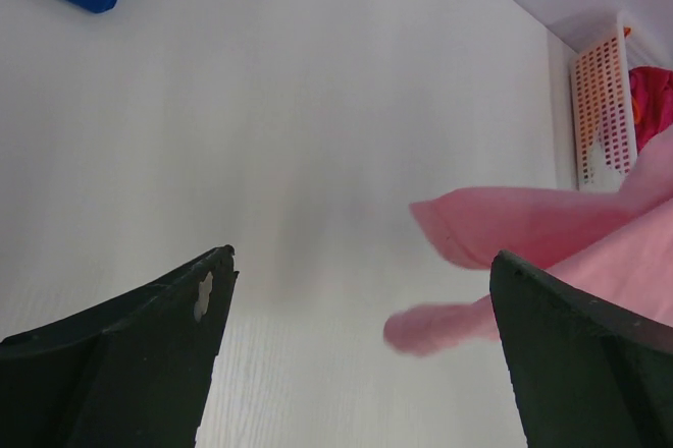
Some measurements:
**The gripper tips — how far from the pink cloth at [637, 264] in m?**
0.132

